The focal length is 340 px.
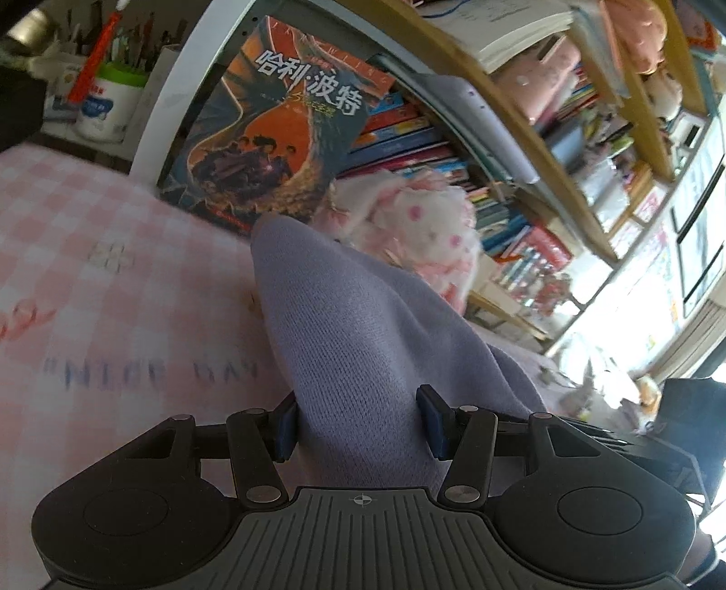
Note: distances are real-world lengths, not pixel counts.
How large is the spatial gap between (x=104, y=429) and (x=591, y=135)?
729mm

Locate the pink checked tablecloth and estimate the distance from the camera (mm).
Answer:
[91,254], 188 mm

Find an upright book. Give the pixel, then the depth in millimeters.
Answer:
(272,132), 299 millimeters

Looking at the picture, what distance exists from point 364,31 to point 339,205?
275 mm

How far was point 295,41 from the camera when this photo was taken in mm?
264

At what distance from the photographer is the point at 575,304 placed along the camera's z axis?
75.2 centimetres

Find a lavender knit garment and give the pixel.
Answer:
(354, 327)

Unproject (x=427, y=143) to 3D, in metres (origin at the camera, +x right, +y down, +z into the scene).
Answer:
(0.095, -0.256, 0.461)

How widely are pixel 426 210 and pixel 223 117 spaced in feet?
0.822

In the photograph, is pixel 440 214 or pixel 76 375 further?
pixel 440 214

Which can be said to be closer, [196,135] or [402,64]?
[196,135]

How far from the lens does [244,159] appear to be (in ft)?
0.996

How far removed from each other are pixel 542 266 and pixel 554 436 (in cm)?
70.2

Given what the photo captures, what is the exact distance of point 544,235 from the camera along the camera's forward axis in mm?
650

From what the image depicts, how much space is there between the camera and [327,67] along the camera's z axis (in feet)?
0.930

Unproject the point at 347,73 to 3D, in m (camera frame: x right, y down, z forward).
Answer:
(-0.018, -0.251, 0.290)

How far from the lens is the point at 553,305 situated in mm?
743

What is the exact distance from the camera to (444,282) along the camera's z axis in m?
0.429

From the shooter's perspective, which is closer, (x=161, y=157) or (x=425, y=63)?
(x=161, y=157)

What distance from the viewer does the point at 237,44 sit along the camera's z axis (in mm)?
254
